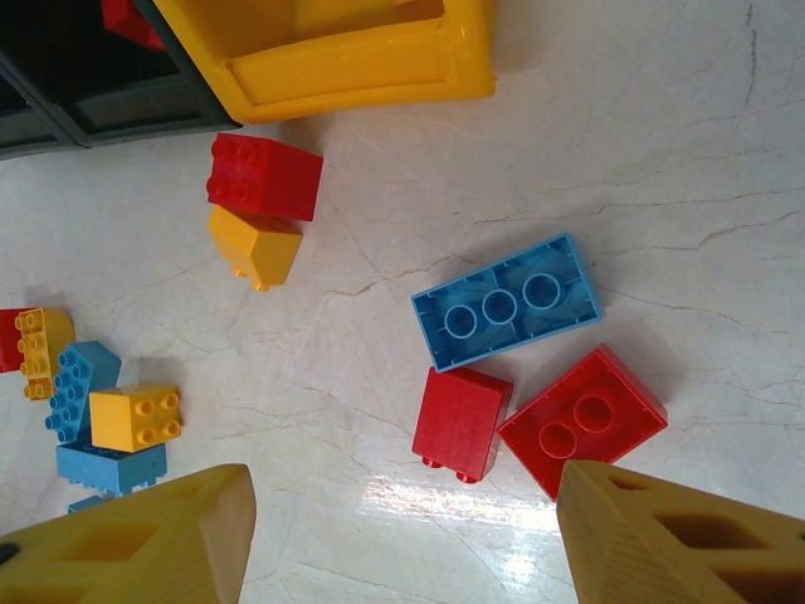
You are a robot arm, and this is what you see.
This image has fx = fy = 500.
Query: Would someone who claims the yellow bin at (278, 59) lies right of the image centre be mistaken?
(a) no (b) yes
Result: b
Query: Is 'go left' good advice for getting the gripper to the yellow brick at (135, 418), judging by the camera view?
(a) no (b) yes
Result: b
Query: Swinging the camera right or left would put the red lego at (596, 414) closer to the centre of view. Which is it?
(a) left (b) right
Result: b
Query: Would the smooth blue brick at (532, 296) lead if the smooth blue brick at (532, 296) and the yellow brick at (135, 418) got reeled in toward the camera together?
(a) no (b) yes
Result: b
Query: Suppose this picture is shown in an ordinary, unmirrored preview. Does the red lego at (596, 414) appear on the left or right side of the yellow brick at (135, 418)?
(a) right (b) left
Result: a
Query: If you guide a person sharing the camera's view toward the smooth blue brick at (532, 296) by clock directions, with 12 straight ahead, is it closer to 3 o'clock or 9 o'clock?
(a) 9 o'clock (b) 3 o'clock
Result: b
